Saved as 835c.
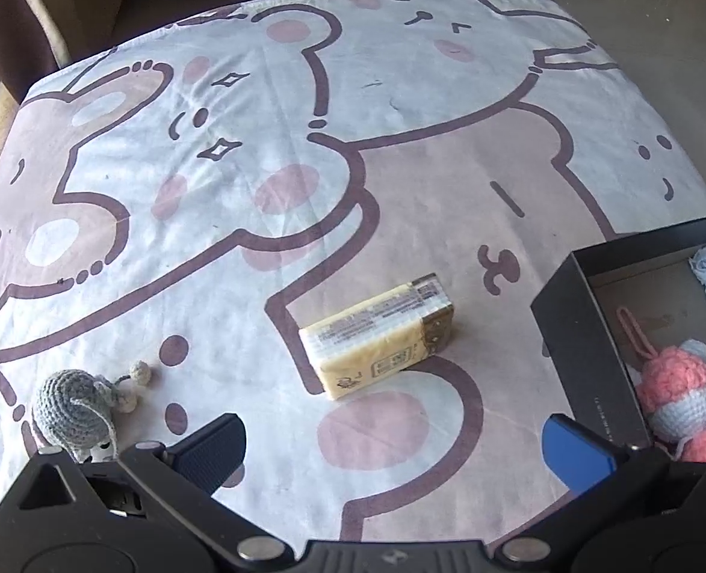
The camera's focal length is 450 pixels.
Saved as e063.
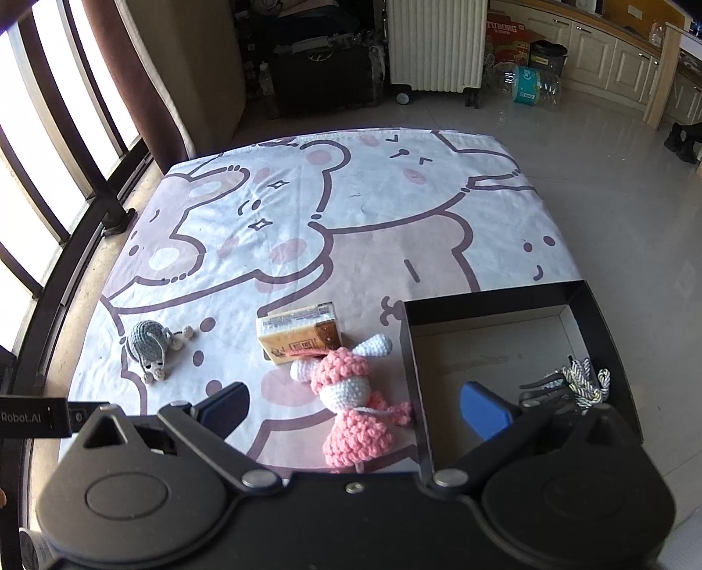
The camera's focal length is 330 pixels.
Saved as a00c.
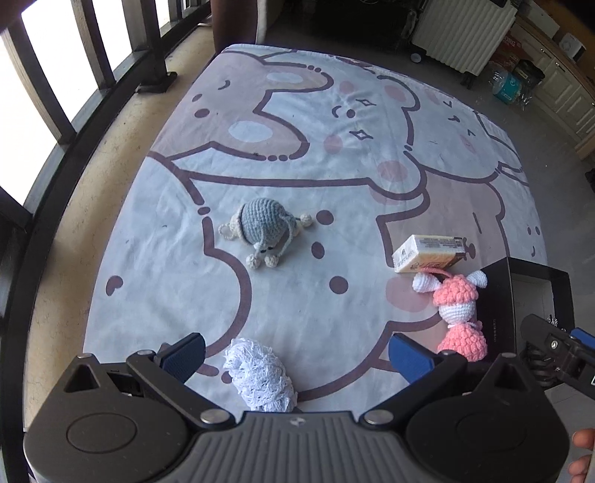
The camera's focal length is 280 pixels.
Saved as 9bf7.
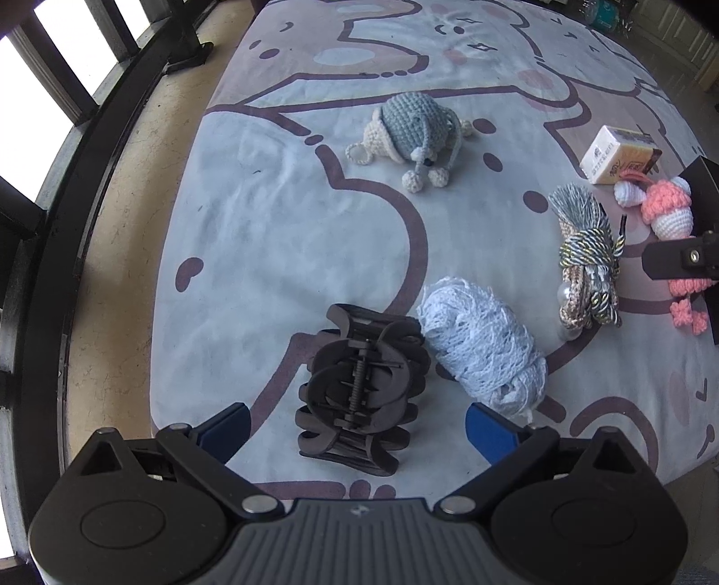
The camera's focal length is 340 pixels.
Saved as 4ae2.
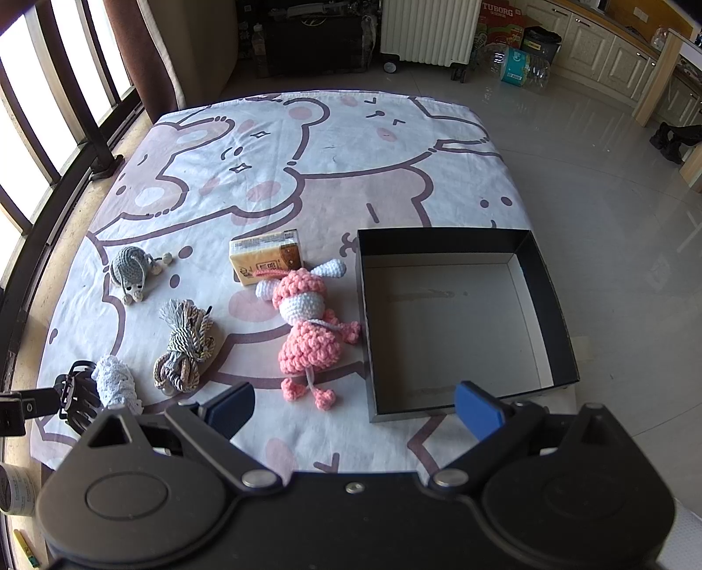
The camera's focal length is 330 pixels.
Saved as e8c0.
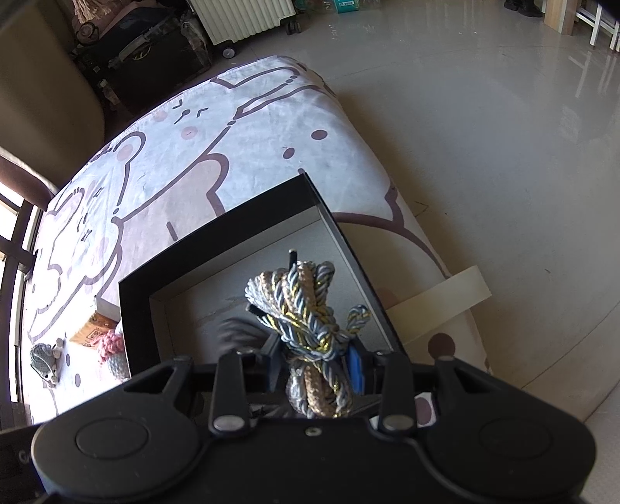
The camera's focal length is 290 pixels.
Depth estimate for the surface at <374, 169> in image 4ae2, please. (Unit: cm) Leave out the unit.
45.9

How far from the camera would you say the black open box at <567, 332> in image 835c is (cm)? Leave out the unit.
22.9

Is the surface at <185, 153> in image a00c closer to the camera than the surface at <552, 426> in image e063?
No.

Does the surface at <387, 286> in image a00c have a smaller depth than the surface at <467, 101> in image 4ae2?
Yes.

